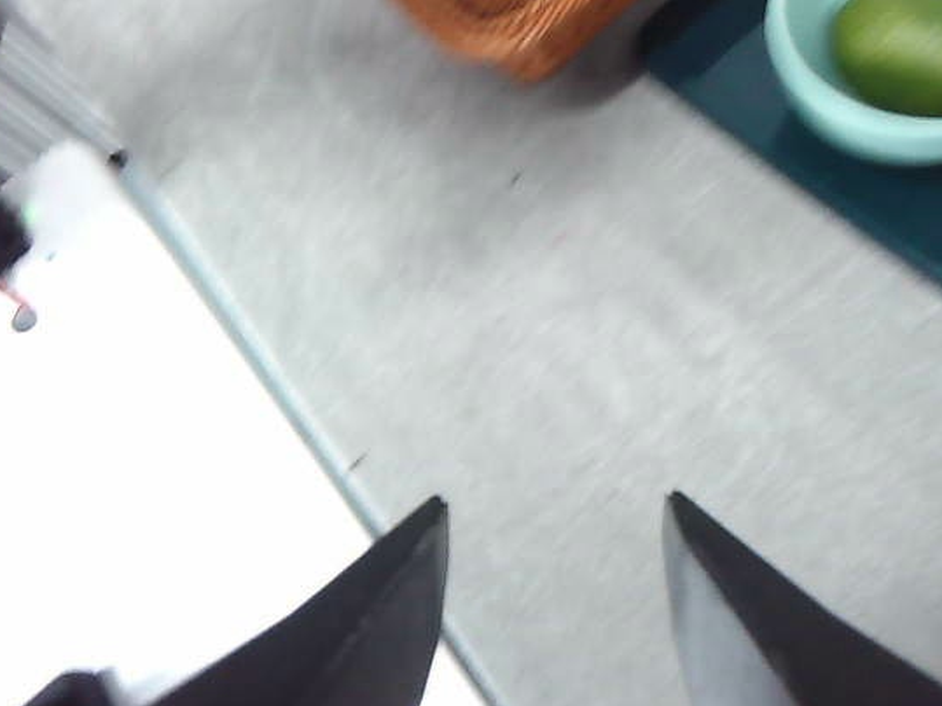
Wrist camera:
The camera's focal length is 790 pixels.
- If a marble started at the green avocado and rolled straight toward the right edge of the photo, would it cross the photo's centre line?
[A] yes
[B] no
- B
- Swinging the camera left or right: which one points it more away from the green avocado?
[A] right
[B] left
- B
